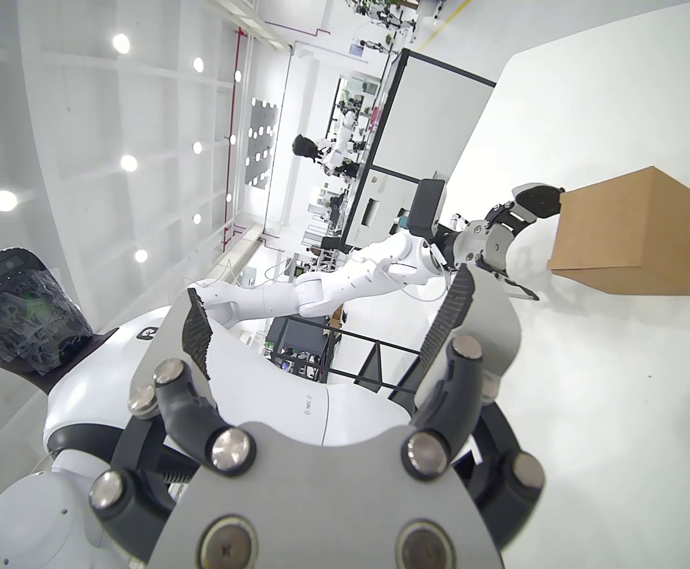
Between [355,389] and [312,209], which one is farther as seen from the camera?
[312,209]

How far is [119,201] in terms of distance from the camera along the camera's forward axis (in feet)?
12.908

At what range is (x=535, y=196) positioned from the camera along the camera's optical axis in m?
0.262

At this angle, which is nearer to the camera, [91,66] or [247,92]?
[91,66]

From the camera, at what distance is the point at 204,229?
5.784 meters

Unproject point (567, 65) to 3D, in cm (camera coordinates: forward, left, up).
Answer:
(36.4, -38.4, 35.0)

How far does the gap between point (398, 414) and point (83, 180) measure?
4775 millimetres

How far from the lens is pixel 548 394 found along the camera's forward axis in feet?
0.927

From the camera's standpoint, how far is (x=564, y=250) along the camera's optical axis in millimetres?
224

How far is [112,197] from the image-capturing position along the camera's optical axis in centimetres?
382.2

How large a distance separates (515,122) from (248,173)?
6.377 meters

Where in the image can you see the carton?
(620,231)

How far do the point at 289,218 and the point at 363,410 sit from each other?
20.349 feet

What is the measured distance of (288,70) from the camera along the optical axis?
17.734 ft

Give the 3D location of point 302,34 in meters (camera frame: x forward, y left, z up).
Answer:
(5.147, 0.639, 5.228)

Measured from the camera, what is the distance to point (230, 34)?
4.774 m

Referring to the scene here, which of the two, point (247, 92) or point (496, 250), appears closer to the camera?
point (496, 250)

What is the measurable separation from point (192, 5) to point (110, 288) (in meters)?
4.847
